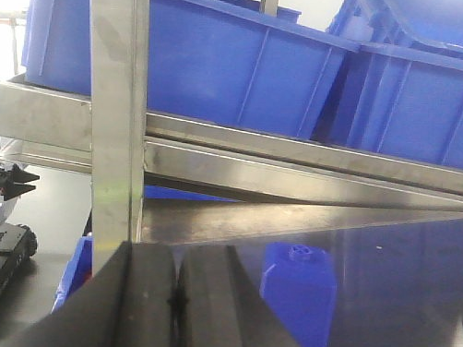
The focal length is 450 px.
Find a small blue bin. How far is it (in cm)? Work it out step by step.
Location: (405, 99)
Opposite edges: (399, 156), (420, 51)
Span in pixels = √((420 - 399)² + (156 - 51)²) = 107 px
Real span ≈ 14.1 cm
Depth = focal length · real span / span in pixels = 450 · 14.1 / 107 = 59.3 cm
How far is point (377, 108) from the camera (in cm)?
62.1
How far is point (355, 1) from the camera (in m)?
0.78
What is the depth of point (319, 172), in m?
0.59
